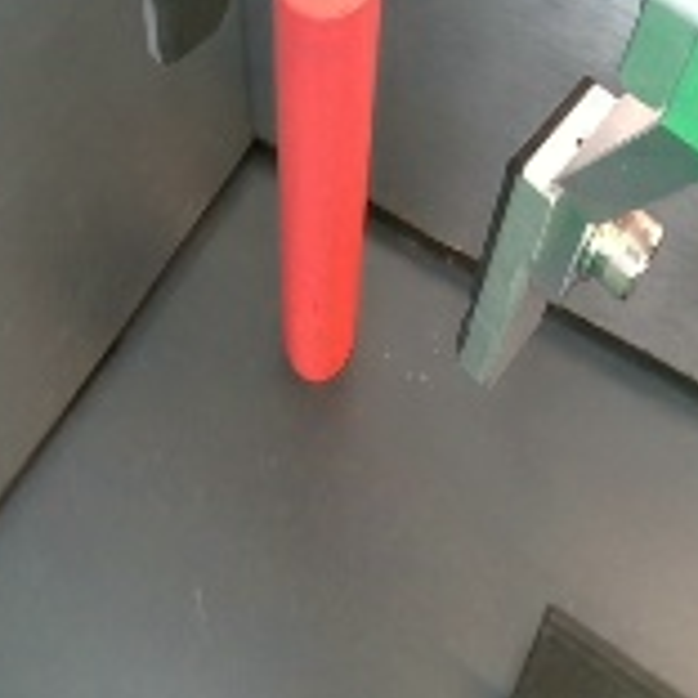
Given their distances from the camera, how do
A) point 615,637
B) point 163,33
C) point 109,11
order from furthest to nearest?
point 109,11 > point 615,637 > point 163,33

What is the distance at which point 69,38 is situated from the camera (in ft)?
1.02

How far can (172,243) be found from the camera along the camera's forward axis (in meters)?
0.35

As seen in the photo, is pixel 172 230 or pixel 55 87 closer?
pixel 55 87

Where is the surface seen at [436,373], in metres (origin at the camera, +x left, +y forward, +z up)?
(-0.040, 0.338, -0.008)

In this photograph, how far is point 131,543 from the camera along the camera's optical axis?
0.954ft

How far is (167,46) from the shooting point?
0.510 ft

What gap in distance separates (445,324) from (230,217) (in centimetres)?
12.2

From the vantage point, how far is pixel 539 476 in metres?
0.32

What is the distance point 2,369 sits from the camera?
28.8 centimetres

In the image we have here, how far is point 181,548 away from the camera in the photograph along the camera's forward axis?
0.957ft

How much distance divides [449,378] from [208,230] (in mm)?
139

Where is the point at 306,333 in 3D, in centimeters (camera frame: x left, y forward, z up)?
(1.9, 31.0, 0.5)

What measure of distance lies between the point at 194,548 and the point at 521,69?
8.89 inches

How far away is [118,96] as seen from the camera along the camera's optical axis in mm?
329

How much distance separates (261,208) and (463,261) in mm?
109

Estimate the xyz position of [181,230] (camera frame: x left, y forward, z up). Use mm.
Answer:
(86, 351, 46)

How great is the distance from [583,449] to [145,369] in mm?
203

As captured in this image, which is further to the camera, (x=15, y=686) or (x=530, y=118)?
(x=530, y=118)

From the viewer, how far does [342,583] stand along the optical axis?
290 millimetres

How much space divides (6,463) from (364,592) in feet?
0.52

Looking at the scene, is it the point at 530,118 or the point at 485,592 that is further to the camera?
the point at 530,118

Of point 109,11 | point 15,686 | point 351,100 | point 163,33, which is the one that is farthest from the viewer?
point 109,11
